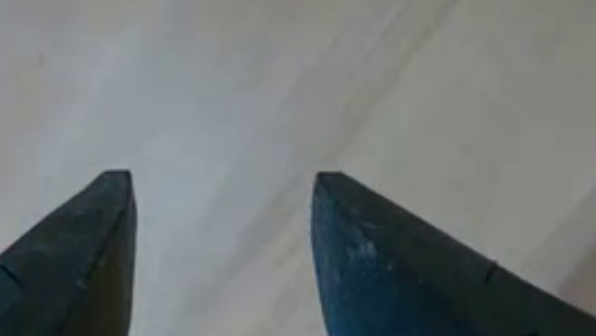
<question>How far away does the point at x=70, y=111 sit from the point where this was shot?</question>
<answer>21.9 cm</answer>
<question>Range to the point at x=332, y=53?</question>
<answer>21.5 cm</answer>
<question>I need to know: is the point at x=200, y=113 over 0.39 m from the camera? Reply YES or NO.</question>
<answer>NO</answer>
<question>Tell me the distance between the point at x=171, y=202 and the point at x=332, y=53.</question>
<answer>6.9 cm</answer>
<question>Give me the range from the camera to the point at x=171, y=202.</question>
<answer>23.2 cm</answer>
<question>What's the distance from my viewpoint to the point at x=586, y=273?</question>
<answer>24.5 cm</answer>
